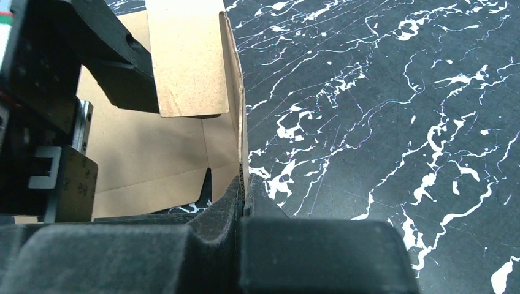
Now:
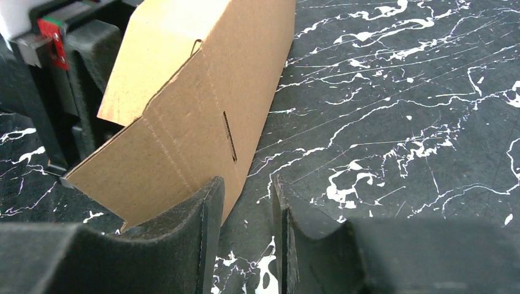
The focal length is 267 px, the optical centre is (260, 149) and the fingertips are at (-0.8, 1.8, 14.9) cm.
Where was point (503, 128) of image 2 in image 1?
[397, 57]
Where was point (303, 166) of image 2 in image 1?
[253, 119]
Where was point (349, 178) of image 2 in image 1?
[293, 118]
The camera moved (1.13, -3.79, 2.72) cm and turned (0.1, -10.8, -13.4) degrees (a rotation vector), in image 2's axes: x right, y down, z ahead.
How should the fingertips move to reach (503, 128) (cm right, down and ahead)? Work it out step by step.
In image 1: (397, 57)
Lens distortion: small
Corrected for the turn = (397, 57) rotated by (-0.1, 10.8, 13.4) degrees = (489, 90)
Shift in y = 90 - 128 = -38 px
Pixels from centre = 90 - 149 = -59 px
Depth = (focal length * move down - pixels from centre * move ahead) / shift = (267 * (-3.79) - (-59) * 2.72) / (-38) = (-1011.93 - (-160.48)) / (-38) = -851.45 / (-38) = 22.4 cm
Right of the camera ≈ 20.7 cm
Down from the camera ≈ -1.8 cm
Offset = (right, down, depth) - fingertips = (20.7, -1.8, 22.4) - (-0.8, 1.8, 14.9) = (21.5, -3.6, 7.5) cm
Between the fingers? no
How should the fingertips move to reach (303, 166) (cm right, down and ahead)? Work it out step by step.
In image 1: (253, 119)
Lens distortion: small
Corrected for the turn = (253, 119) rotated by (-0.1, 10.8, 13.4) degrees = (311, 124)
Shift in y = 124 - 166 = -42 px
Pixels from centre = 124 - 149 = -25 px
Depth = (focal length * move down - pixels from centre * move ahead) / shift = (267 * (-3.79) - (-25) * 2.72) / (-42) = (-1011.93 - (-68)) / (-42) = -943.93 / (-42) = 22.5 cm
Right of the camera = (x - centre x) * depth / focal length = (303 - 260) * 22.5 / 267 = 3.6 cm
Down from the camera = (y - centre y) * depth / focal length = (166 - 149) * 22.5 / 267 = 1.4 cm
Offset = (right, down, depth) - fingertips = (3.6, 1.4, 22.5) - (-0.8, 1.8, 14.9) = (4.4, -0.4, 7.6) cm
Between the fingers? no
